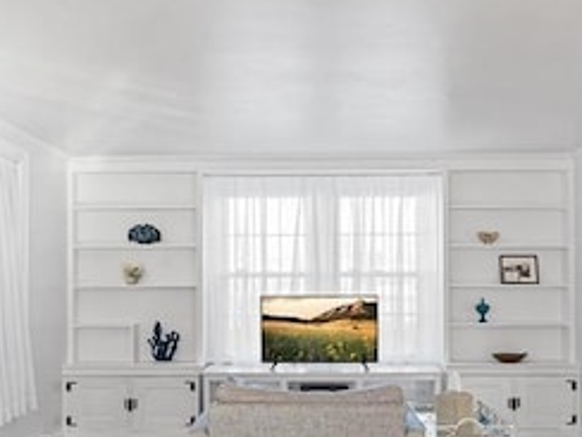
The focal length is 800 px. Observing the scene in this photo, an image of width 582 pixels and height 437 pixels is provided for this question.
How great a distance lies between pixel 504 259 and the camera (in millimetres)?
6620

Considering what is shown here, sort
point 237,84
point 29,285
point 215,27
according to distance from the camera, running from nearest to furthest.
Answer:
point 215,27, point 237,84, point 29,285

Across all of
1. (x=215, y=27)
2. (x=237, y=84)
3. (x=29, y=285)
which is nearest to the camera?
(x=215, y=27)

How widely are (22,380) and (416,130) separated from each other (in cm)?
316

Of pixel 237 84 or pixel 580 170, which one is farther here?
pixel 580 170

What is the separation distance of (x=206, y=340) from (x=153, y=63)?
121 inches

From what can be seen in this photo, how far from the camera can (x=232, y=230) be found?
665cm

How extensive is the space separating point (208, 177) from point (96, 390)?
195 centimetres

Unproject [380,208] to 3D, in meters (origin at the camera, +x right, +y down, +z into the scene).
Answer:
(0.74, -0.07, 6.62)

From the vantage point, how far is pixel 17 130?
221 inches

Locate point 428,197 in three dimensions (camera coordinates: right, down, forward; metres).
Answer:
(1.14, -0.16, 6.64)

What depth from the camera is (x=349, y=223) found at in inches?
261

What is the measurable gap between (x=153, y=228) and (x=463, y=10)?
3.99 m

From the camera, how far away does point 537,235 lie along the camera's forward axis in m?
6.65

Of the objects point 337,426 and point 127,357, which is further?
point 127,357

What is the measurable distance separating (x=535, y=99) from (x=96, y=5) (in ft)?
8.72

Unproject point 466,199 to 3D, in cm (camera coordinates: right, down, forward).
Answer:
(146, -15, 667)

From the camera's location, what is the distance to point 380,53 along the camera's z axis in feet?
12.3

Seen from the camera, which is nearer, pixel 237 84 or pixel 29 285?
pixel 237 84

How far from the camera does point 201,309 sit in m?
6.50

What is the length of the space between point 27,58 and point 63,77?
357 mm

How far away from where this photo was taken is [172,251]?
22.0ft

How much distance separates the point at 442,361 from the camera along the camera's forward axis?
21.0 feet
